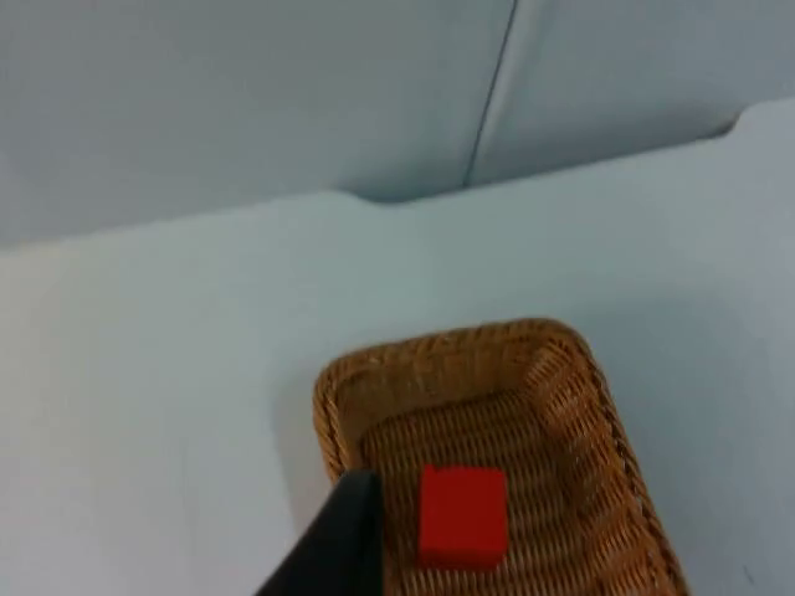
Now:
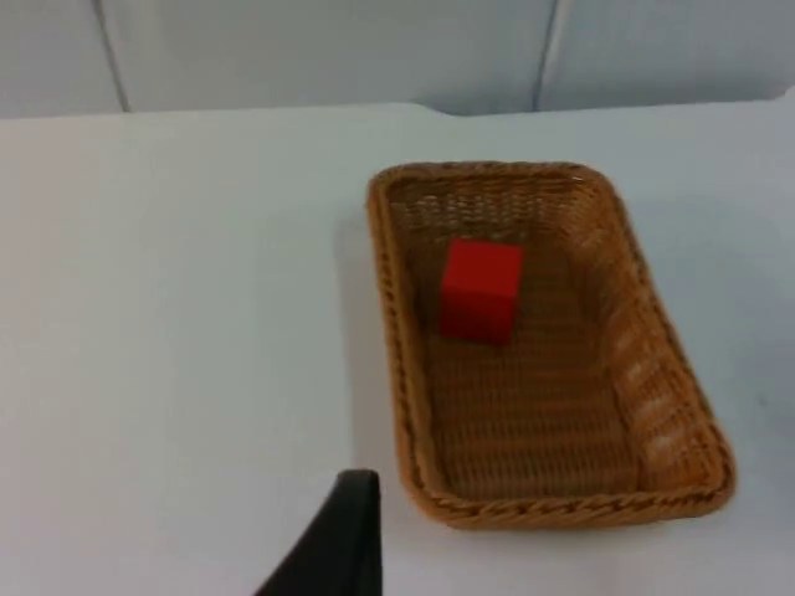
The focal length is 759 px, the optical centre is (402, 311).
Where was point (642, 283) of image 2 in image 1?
[633, 491]
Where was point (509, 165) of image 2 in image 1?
[471, 334]
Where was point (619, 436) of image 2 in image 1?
out of view
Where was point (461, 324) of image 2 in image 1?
[441, 560]
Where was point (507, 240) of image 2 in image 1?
[471, 402]
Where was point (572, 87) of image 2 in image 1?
[513, 146]
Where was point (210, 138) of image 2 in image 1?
[98, 283]
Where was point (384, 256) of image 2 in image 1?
hidden
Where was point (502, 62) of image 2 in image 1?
[436, 138]
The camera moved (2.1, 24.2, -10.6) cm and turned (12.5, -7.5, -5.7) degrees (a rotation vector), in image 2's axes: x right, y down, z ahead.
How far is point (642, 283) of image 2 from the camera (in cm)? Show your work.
Match in image 1: (633, 491)
Lens distortion: small
With the camera's turn undone = (633, 491) rotated by (-12.5, 7.5, 5.7) degrees = (742, 725)
Shift in y = 725 - 283 = 442 px
Pixels from centre = 725 - 311 = 414 px
Depth = (focal length * move down - pixels from centre * move ahead) / shift = (759 * 24.2 - 414 * (-10.6)) / 442 = (18367.8 - (-4388.4)) / 442 = 22756.2 / 442 = 51.5 cm
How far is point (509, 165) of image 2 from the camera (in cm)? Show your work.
Match in image 1: (471, 334)
Lens distortion: small
With the camera's turn undone = (471, 334) rotated by (-12.5, 7.5, 5.7) degrees = (566, 518)
Shift in y = 518 - 165 = 353 px
Pixels from centre = 518 - 311 = 207 px
Depth = (focal length * move down - pixels from centre * move ahead) / shift = (759 * 24.2 - 207 * (-10.6)) / 353 = (18367.8 - (-2194.2)) / 353 = 20562 / 353 = 58.2 cm
